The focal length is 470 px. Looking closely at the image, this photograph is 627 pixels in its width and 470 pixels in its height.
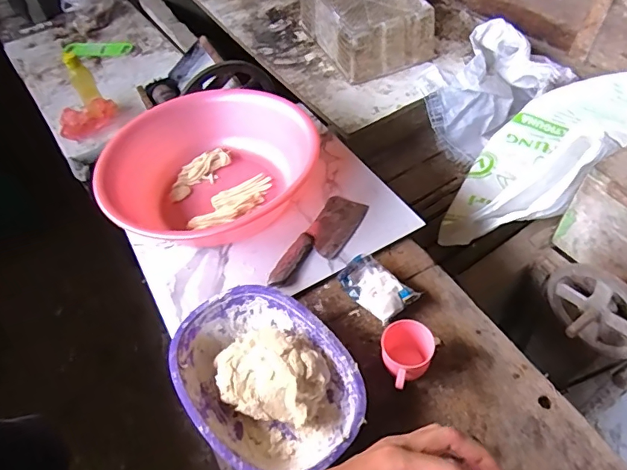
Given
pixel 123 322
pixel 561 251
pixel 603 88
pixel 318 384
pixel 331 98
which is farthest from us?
pixel 123 322

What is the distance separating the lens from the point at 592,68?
5.169 feet

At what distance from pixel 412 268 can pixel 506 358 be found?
21.7 centimetres

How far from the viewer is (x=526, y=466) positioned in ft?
2.035

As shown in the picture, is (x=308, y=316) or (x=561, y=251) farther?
(x=561, y=251)

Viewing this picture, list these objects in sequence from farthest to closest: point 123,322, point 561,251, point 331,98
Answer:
point 123,322 > point 331,98 > point 561,251

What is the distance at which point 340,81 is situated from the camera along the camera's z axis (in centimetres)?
160.3

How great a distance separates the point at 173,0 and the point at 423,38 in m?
1.223

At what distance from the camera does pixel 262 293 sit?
2.490 feet

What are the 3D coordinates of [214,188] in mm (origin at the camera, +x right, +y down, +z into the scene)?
(-207, -98, 999)

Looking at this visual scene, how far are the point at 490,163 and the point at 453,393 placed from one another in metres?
0.807

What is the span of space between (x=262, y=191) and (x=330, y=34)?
915mm

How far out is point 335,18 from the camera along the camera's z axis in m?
1.580

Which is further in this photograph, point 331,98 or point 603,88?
point 331,98

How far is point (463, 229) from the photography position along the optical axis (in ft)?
3.901

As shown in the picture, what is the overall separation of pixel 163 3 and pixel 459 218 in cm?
176.4

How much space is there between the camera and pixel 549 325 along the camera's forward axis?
3.592 feet

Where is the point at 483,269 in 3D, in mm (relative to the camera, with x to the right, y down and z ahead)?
(396, 82, 1093)

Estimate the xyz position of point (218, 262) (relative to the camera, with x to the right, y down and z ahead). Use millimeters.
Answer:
(-171, 51, 865)

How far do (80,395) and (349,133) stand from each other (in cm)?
128.4

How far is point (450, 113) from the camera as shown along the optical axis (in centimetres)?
154.2

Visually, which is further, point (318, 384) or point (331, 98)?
point (331, 98)

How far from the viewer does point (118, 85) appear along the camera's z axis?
1.803 metres
